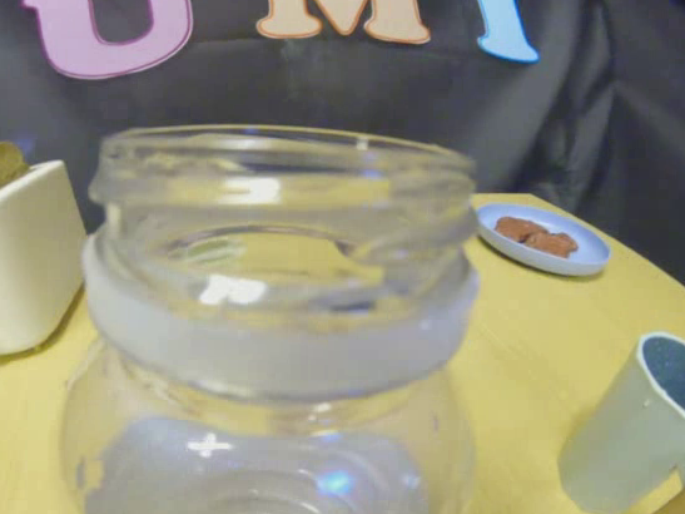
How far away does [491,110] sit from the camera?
0.816 meters

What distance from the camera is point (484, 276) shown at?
461 millimetres

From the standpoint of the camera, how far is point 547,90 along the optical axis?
2.745 feet

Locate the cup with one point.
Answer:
[643, 424]

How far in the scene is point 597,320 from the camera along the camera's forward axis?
0.391 metres

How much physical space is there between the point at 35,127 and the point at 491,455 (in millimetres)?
814

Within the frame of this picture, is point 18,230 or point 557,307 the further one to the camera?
point 557,307

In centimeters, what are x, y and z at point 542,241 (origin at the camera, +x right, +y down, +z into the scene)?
(27.9, -4.0, 52.7)

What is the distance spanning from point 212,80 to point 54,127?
0.942ft

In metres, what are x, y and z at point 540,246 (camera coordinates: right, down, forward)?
(0.270, -0.031, 0.517)

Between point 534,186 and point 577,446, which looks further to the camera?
point 534,186

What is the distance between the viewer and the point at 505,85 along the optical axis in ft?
2.635

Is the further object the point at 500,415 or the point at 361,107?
the point at 361,107

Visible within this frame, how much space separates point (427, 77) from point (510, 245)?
18.79 inches

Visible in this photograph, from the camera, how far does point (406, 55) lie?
719mm

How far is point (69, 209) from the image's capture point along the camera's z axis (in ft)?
1.263

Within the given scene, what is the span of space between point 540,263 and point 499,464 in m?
0.314

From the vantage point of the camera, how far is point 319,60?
0.677 m
